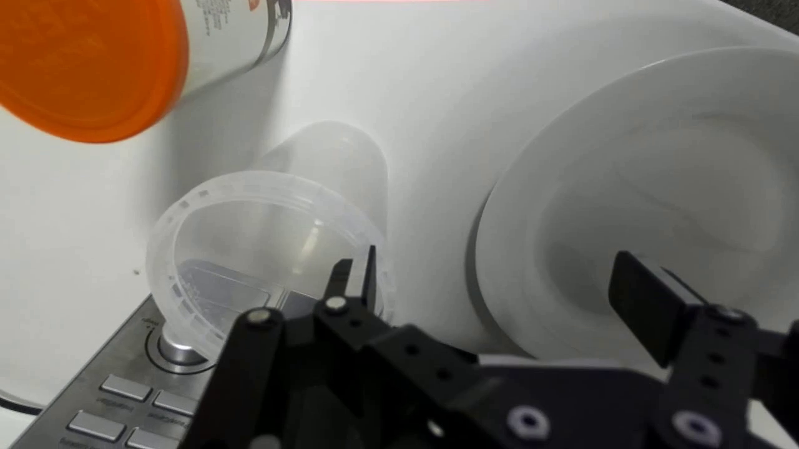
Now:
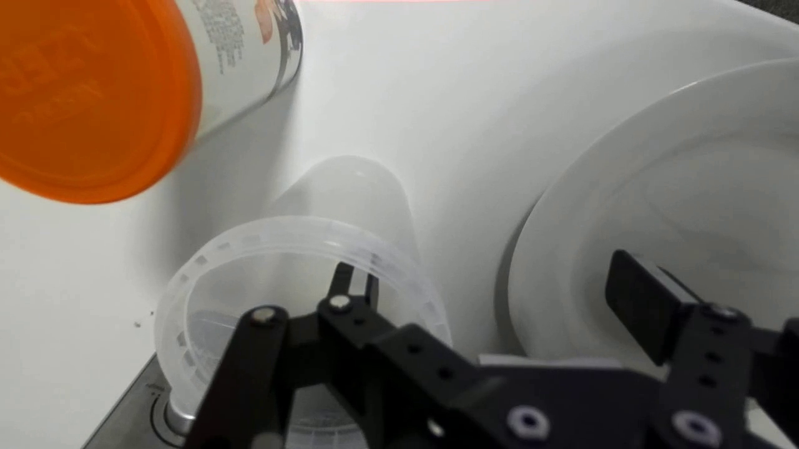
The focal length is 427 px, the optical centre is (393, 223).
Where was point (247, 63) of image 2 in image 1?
[234, 28]
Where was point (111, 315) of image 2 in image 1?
[110, 258]
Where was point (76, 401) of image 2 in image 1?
[76, 337]
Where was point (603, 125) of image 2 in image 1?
[569, 106]
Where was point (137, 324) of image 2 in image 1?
[136, 272]
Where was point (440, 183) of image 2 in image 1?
[416, 152]
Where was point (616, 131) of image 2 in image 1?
[576, 111]
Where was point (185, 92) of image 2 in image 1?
[173, 50]
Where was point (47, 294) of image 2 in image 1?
[51, 235]
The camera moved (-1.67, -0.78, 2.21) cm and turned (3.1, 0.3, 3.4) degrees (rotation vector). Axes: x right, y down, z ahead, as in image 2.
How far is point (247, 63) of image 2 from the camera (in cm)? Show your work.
Same point in image 1: (234, 28)
Lens distortion: small
With the camera's turn undone = (234, 28) rotated by (-3.1, -0.3, -3.4) degrees = (225, 64)
Disparity in x = 225 - 247 = -22 px
Pixels from centre = 225 - 393 = -168 px
Depth = (focal length * move right - pixels from centre * move ahead) / disparity = (427 * (-1.67) - (-168) * 2.21) / (-22) = (-713.09 - (-371.28)) / (-22) = -341.81 / (-22) = 15.5 cm
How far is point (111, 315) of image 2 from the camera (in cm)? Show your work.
Same point in image 1: (110, 258)
Lens distortion: small
With the camera's turn undone = (110, 258) rotated by (-3.1, -0.3, -3.4) degrees = (108, 299)
Disparity in y = 299 - 315 = -16 px
Pixels from centre = 299 - 223 = 76 px
Depth = (focal length * move down - pixels from centre * move ahead) / disparity = (427 * (-0.78) - 76 * 2.21) / (-16) = (-333.06 - 167.96) / (-16) = -501.02 / (-16) = 31.3 cm
